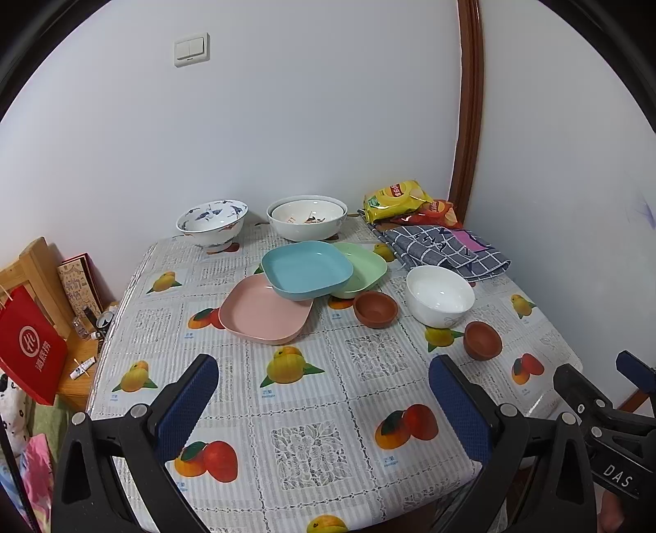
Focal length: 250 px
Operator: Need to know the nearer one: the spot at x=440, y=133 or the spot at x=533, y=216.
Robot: The spot at x=533, y=216.
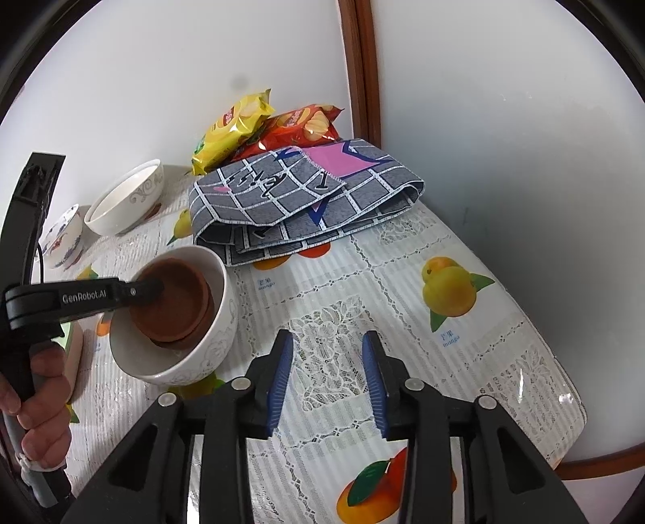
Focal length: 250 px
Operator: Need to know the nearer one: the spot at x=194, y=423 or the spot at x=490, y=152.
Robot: The spot at x=194, y=423.
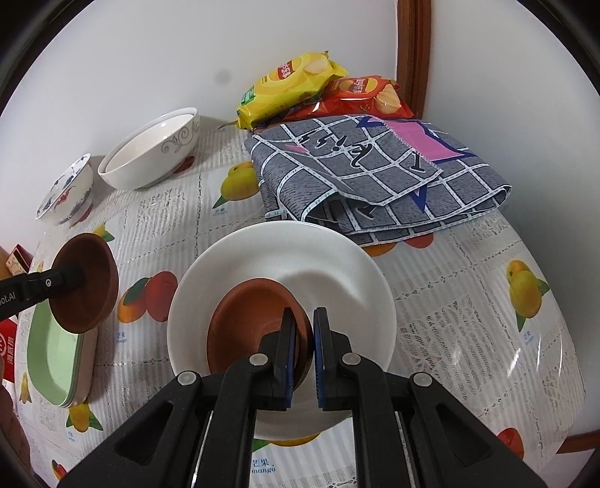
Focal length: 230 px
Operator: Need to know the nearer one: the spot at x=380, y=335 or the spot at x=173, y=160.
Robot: The spot at x=380, y=335.
